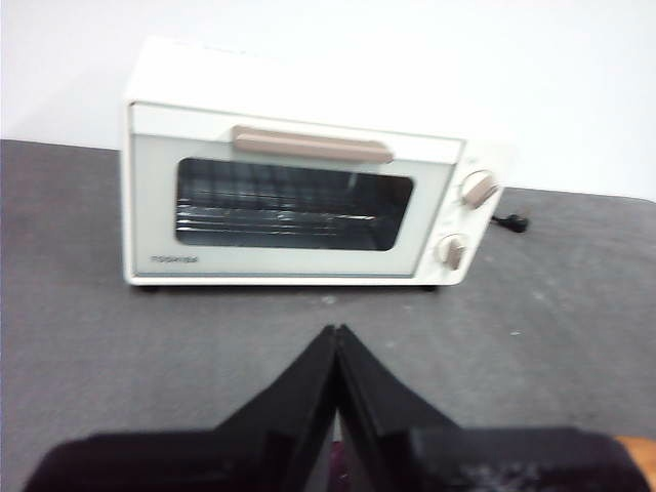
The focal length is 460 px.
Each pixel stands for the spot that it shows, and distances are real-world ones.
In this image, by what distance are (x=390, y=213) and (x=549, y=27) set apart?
53.8cm

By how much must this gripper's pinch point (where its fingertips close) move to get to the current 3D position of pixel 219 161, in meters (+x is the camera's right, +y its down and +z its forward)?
(-0.099, -0.101, 0.269)

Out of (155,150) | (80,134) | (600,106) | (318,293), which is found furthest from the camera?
(600,106)

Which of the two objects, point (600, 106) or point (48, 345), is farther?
point (600, 106)

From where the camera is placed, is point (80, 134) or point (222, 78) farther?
point (80, 134)

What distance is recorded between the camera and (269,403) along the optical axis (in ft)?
0.29

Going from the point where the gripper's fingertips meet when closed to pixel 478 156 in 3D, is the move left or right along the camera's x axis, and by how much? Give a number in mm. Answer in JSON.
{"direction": "right", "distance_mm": 135}

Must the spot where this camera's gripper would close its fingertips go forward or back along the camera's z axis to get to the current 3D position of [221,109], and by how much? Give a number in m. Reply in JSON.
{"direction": "forward", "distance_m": 0.242}

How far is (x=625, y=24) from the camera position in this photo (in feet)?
2.61

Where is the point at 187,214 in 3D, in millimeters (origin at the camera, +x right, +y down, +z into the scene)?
(-131, -28, 412)

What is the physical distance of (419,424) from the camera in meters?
0.08

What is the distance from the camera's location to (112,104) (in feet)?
2.27

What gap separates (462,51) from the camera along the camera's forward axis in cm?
76.6

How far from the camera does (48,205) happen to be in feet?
1.84

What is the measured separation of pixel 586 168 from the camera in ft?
3.14

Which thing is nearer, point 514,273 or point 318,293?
point 318,293

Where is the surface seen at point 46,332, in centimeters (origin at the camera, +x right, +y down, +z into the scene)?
(-24.9, 7.4, 40.3)

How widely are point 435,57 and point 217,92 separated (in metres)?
0.49

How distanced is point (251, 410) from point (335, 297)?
0.44 metres

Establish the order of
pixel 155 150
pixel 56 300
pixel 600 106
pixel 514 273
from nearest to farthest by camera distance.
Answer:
pixel 155 150 < pixel 56 300 < pixel 514 273 < pixel 600 106

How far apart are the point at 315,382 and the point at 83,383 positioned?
0.34 metres

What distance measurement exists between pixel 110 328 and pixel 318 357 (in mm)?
374

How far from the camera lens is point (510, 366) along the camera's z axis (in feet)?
1.59

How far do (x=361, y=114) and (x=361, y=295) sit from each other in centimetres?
21.0

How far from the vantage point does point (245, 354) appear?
0.43m

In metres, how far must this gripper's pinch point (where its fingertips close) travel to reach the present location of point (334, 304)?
0.39

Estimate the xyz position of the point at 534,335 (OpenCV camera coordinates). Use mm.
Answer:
(228, 102, 537)
